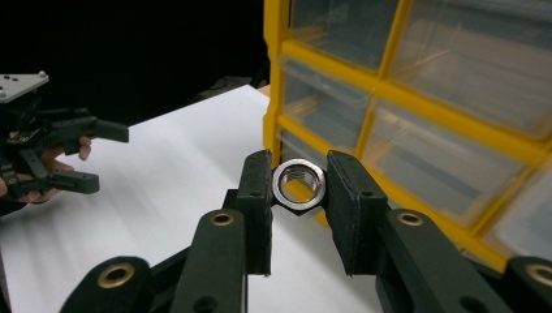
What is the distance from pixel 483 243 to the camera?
23.1 centimetres

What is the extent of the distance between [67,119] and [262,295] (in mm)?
312

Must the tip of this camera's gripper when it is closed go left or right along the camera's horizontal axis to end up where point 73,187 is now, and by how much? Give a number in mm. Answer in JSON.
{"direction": "left", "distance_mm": 211}

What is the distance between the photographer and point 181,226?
378 mm

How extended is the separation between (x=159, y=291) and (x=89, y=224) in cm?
38.9

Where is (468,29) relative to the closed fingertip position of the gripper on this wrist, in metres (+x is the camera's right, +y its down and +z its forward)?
(0.114, -0.088, 0.067)

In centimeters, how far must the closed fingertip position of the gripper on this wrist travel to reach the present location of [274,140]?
28.0

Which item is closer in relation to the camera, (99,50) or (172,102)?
(99,50)

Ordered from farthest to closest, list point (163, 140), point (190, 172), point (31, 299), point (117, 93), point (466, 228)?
point (117, 93) > point (163, 140) > point (190, 172) > point (31, 299) > point (466, 228)

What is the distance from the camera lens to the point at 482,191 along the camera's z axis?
21.7 cm

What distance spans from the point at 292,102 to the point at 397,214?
11.41 inches

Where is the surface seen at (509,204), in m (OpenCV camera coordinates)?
(0.171, 0.035, 0.205)

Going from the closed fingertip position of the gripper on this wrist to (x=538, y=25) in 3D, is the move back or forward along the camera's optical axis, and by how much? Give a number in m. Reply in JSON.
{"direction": "forward", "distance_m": 0.042}

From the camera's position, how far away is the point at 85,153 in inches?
14.03

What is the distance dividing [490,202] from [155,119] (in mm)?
543

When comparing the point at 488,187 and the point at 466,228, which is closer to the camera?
the point at 488,187

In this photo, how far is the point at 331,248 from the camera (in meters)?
0.36

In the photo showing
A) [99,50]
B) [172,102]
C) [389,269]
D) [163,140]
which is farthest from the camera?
[172,102]

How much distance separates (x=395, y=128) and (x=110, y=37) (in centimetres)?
125.0

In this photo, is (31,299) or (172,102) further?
(172,102)

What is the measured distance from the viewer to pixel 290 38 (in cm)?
30.4

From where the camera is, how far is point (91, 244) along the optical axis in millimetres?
353

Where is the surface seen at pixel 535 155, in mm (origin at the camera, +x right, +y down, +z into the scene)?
(164, 0, 177)

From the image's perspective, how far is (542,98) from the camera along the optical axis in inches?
6.62

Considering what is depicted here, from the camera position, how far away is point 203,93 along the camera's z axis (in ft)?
5.22

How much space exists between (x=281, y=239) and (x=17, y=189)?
281mm

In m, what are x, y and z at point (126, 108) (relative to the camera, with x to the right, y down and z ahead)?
(-0.701, -0.223, 1.329)
